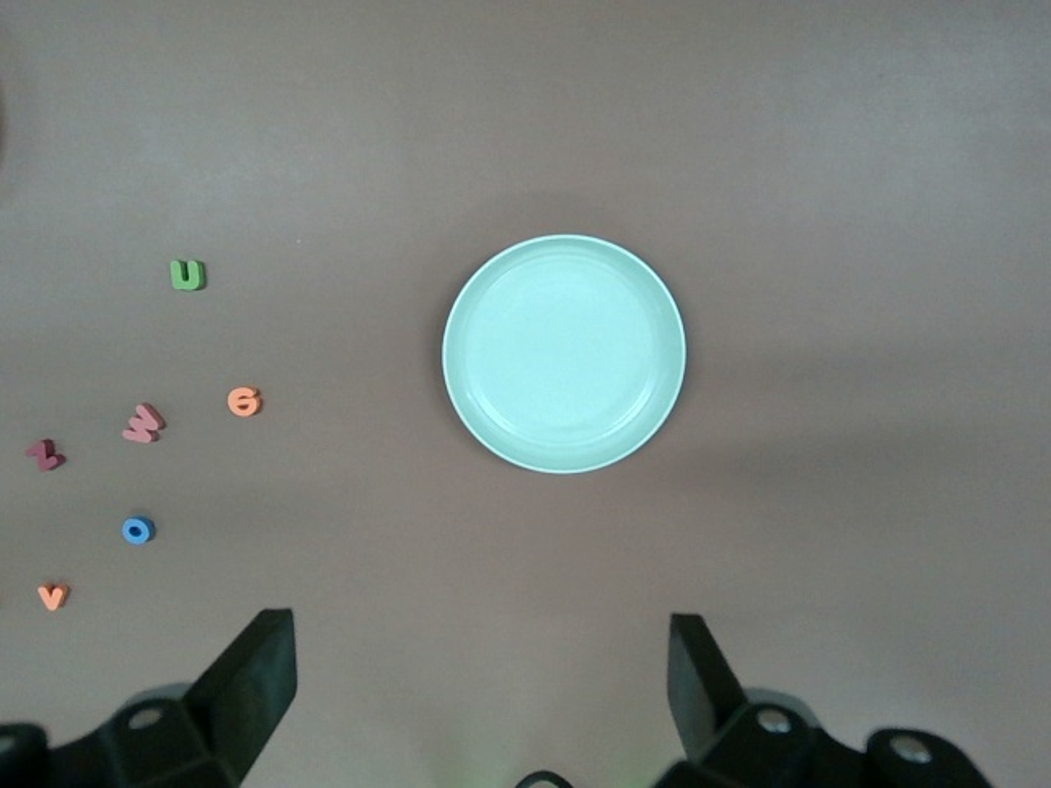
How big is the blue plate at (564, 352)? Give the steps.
Real span ~ 19.7 cm
Edge pixels: (444, 353), (685, 353)
Span in the image = 685 - 444 = 241 px
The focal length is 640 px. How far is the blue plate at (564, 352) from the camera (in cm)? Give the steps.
Depth = focal length * real span / span in the image = 640 * 19.7 / 241 = 52.3 cm
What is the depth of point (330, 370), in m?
0.549
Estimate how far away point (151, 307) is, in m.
0.538
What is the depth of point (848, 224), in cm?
51.4
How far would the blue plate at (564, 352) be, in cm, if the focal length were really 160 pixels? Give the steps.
Depth = focal length * real span / span in the image = 160 * 19.7 / 241 = 13.1 cm
